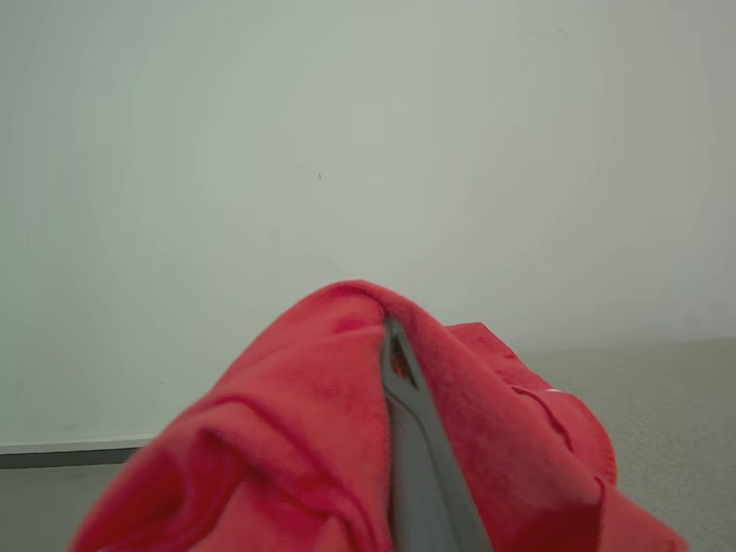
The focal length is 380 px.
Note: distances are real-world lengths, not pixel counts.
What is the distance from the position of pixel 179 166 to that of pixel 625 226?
33.26 inches

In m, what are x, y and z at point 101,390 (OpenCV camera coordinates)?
(-0.529, 0.227, 0.732)

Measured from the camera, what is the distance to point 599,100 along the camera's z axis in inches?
26.50

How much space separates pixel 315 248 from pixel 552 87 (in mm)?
505

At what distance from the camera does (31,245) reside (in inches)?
25.55

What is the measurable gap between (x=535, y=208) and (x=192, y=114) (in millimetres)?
623

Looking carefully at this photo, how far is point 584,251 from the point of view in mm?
753

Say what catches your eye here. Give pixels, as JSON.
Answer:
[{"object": "red cloth", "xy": [287, 429]}]

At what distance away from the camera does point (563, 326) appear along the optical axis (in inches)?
31.42

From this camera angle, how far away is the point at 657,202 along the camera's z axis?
738 mm

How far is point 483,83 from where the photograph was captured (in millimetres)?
650

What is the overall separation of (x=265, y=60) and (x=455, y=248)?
44.9cm

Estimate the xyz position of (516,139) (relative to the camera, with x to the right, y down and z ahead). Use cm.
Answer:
(26.6, -24.5, 68.0)

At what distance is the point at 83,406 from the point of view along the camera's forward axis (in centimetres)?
73.6

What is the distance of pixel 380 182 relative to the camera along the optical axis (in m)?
0.681

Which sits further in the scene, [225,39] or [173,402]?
[173,402]

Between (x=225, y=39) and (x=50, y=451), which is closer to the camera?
(x=225, y=39)

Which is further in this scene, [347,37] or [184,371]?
[184,371]
